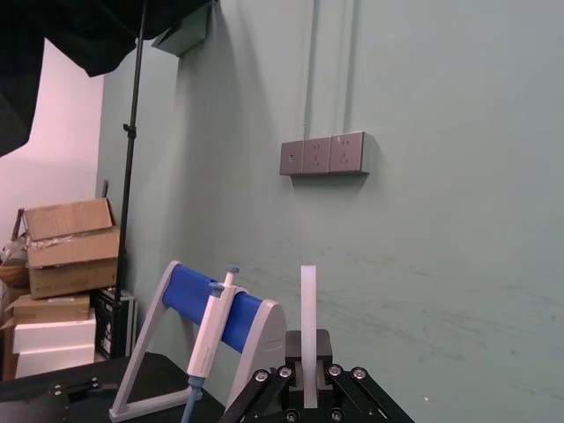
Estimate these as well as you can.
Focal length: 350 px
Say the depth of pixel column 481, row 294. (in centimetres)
approximately 59 centimetres

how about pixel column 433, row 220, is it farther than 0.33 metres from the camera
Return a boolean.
true

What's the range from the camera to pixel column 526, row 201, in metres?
approximately 0.55 metres

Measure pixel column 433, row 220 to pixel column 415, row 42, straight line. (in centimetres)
approximately 36 centimetres

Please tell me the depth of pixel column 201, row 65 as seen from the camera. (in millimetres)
approximately 1353 millimetres

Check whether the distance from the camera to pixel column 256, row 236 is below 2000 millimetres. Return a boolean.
true

